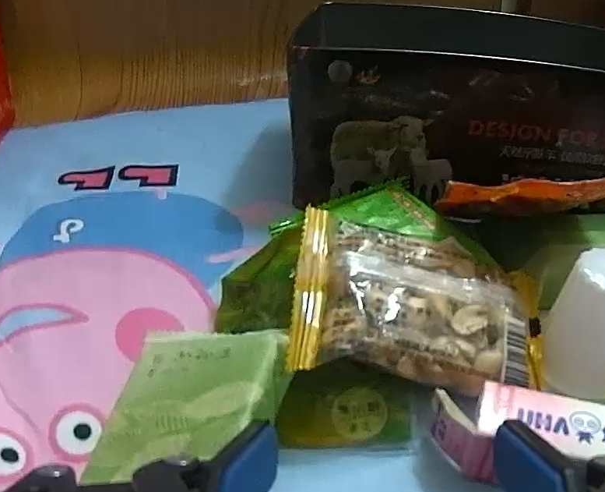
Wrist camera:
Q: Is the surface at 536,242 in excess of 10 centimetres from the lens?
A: Yes.
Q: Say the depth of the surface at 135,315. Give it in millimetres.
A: 231 millimetres.
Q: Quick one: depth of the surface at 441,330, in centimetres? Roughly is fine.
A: 18 centimetres.
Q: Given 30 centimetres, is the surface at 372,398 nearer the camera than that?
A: Yes.
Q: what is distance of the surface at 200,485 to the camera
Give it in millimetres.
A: 94 millimetres.
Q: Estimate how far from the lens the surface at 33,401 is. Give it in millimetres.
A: 194 millimetres.
